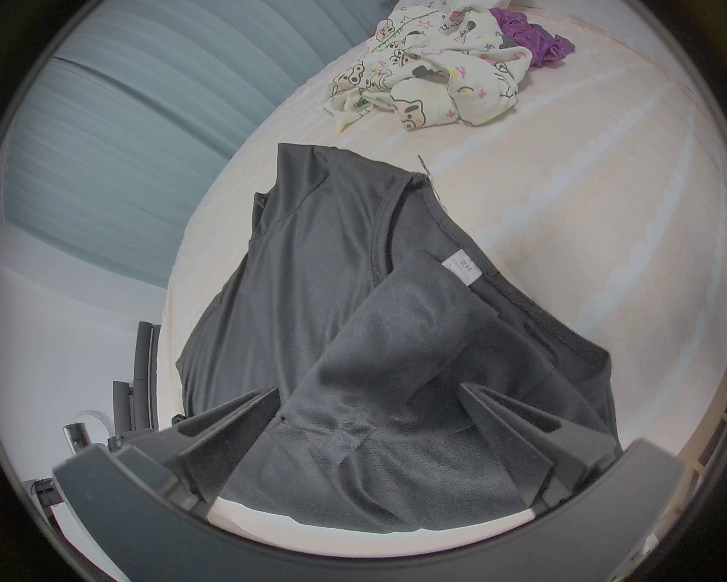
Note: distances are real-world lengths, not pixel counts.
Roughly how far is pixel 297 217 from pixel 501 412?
24.5 centimetres

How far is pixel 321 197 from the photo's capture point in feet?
0.668

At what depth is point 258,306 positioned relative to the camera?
0.209 meters

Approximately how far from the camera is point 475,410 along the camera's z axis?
71mm

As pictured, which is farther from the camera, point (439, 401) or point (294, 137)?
point (294, 137)

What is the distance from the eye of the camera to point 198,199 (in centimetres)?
116.6

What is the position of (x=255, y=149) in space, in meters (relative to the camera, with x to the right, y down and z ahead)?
(-0.373, -0.493, 0.531)

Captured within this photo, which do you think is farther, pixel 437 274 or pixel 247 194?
pixel 247 194

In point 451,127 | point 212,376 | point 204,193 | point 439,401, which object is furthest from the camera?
point 204,193

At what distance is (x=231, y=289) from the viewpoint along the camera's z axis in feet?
0.827

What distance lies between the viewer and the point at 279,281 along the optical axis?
196 millimetres

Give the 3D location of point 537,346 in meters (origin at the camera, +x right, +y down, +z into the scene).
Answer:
(0.091, 0.028, 0.078)

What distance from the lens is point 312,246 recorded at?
0.187 meters

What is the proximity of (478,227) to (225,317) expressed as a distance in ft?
1.040

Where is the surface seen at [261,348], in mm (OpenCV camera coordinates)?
(-105, 59, 185)

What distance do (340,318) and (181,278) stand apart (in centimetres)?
81.7

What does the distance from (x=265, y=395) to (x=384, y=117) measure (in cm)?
31.3

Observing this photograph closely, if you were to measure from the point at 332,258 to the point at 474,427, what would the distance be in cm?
15.6

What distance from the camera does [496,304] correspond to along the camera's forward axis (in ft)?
0.315

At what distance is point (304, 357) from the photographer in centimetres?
15.3

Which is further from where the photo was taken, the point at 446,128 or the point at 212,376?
the point at 212,376

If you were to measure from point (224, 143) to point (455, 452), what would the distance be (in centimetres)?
168.2

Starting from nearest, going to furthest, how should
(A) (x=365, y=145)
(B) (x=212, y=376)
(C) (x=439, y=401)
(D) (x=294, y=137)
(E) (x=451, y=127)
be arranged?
1. (C) (x=439, y=401)
2. (E) (x=451, y=127)
3. (A) (x=365, y=145)
4. (B) (x=212, y=376)
5. (D) (x=294, y=137)
